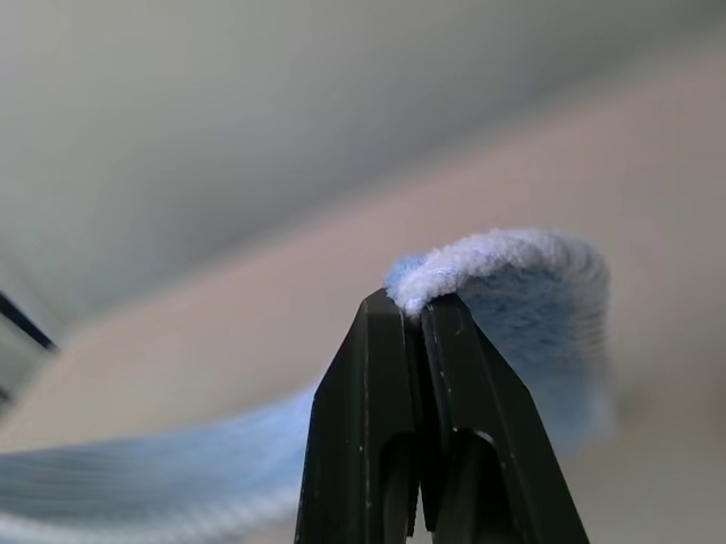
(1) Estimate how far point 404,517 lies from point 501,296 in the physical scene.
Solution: 4.8 cm
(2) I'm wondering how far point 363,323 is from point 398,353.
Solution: 0.9 cm
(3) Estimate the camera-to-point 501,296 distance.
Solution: 9.2 cm
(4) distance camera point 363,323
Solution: 7.5 cm
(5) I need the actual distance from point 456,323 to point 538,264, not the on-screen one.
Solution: 2.5 cm
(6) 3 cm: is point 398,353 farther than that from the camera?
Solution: Yes
